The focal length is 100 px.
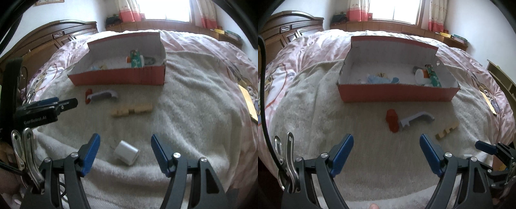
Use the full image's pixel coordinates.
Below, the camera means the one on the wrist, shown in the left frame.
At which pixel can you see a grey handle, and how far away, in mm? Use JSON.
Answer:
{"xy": [102, 95], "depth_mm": 212}

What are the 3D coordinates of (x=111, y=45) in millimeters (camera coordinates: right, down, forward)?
(-47, -236, 300)

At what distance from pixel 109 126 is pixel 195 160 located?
0.494 ft

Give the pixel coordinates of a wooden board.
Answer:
(249,103)

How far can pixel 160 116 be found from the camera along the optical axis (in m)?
0.17

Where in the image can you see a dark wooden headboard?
[53, 37]

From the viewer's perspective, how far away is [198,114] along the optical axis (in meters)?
0.15

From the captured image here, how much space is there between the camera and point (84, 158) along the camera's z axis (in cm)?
6.9

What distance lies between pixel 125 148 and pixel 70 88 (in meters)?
0.28

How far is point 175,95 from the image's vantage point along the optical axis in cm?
18.7

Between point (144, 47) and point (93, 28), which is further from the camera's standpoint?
point (93, 28)

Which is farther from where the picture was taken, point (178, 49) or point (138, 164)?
point (178, 49)

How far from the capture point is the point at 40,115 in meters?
0.09

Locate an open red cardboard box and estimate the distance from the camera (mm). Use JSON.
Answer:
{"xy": [119, 77], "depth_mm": 220}

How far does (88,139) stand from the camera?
0.17 meters

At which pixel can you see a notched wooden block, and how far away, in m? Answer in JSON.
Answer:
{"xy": [132, 110], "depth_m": 0.180}

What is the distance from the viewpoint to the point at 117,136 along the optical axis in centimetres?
16.6

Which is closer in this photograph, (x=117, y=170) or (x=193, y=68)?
(x=117, y=170)

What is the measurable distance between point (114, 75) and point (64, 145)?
190 mm

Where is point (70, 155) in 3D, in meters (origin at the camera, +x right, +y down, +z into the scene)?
(-0.046, 0.039, 0.070)

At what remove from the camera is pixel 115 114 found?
0.602 ft

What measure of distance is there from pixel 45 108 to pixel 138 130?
0.478ft
